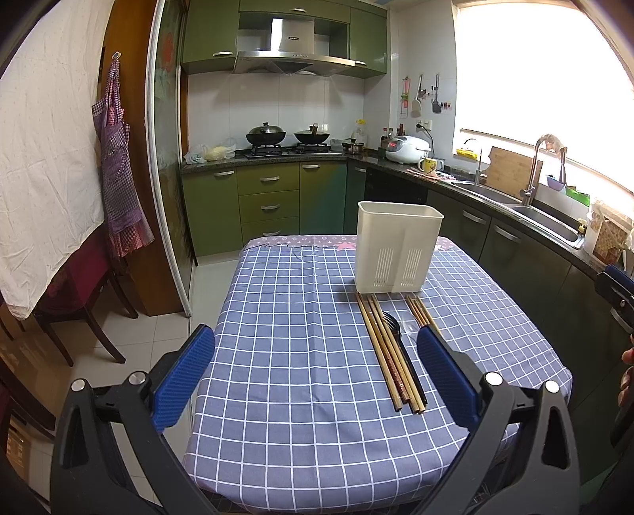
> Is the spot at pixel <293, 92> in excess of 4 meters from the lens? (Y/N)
N.
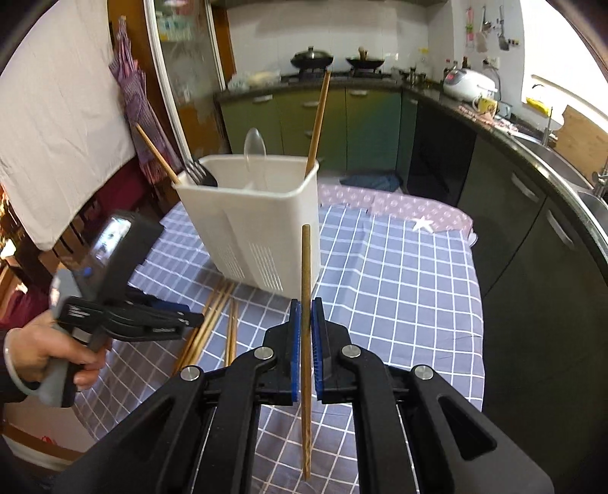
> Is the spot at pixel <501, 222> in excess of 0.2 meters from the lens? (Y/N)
Y.
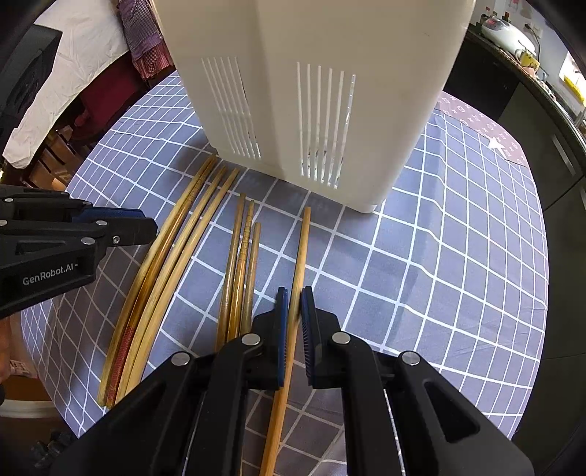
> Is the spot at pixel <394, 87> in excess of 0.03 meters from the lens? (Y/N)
Y.
